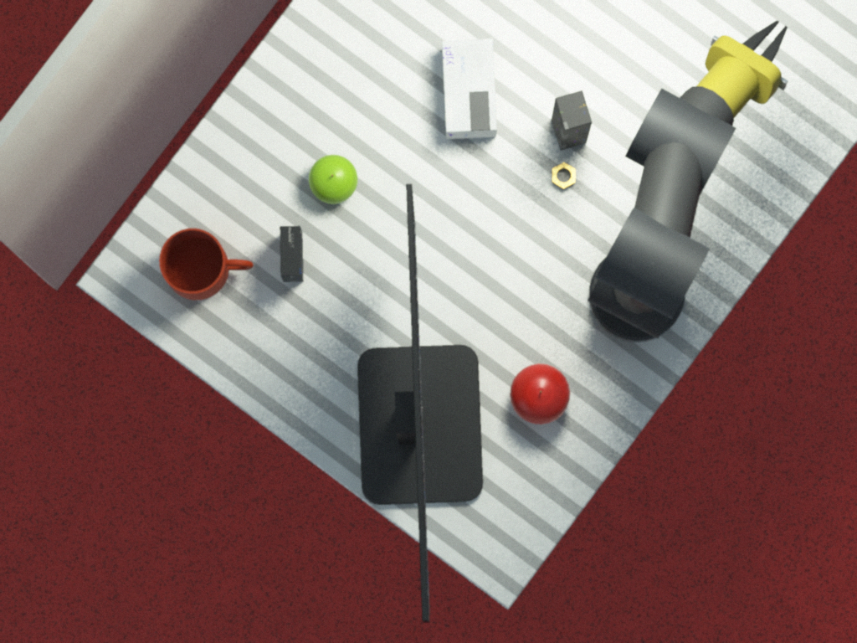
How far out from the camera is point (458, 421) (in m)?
5.089

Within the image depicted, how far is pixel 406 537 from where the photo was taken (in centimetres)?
597.6

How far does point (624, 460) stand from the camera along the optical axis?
5.985m

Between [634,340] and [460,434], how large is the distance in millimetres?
276

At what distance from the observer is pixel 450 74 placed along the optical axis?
507.0cm

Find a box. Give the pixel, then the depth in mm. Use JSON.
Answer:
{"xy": [291, 254], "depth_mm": 5036}

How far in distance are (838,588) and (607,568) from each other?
0.379 meters

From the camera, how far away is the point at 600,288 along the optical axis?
4.963 m

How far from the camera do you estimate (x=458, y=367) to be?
5.095m

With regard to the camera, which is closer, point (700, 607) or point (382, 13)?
point (382, 13)

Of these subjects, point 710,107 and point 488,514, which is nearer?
point 710,107

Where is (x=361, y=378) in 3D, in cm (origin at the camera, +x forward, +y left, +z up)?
(509.5, 9.4, -8.0)

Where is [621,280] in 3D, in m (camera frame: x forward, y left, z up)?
(4.594, -0.243, 0.052)

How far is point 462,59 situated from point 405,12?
0.133 metres

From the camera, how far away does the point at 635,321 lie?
195.95 inches

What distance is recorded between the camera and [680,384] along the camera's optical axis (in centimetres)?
599.6

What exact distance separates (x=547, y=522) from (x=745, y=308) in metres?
1.033
